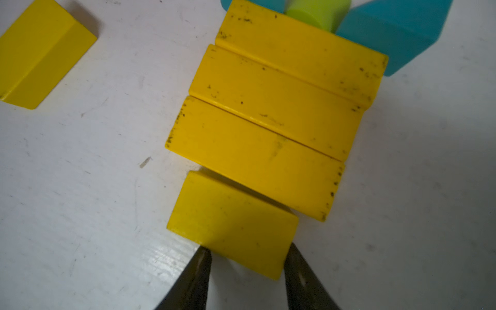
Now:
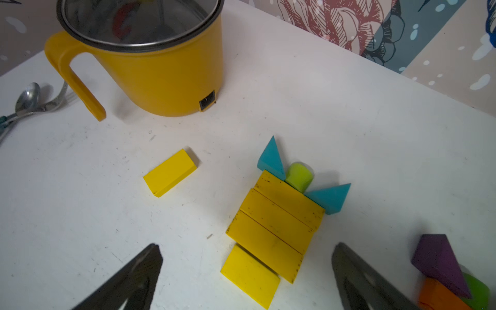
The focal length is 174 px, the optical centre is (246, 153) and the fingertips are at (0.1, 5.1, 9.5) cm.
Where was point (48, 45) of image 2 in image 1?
out of view
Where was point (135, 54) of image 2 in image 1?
out of view
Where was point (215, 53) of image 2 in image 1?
out of view
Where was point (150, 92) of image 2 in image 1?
out of view
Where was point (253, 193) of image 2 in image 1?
[214, 53]
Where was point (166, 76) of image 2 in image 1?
out of view
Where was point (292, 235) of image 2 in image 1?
[315, 125]
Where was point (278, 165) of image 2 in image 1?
out of view
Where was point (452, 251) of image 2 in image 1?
out of view
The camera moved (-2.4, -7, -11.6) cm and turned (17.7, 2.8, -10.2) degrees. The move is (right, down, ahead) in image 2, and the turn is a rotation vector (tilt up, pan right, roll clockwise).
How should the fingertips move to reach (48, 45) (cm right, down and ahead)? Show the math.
In image 1: out of view, so can't triangulate
Depth ≈ 16.5 cm
Right of the camera ≈ -18.8 cm
Down from the camera ≈ -9.6 cm
From the fingertips = (right, down, depth) - fingertips = (-18.8, -9.6, 16.5) - (0.1, 5.1, 9.5) = (-18.9, -14.7, 7.0) cm
Would the fingertips close on that exact spot? no
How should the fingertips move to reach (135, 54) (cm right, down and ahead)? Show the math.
In image 1: out of view, so can't triangulate
Depth ≈ 16.1 cm
Right of the camera ≈ -10.3 cm
Down from the camera ≈ -8.6 cm
From the fingertips = (right, down, depth) - fingertips = (-10.3, -8.6, 16.1) - (0.1, 5.1, 9.5) = (-10.4, -13.7, 6.6) cm
Would the fingertips close on that exact spot? no
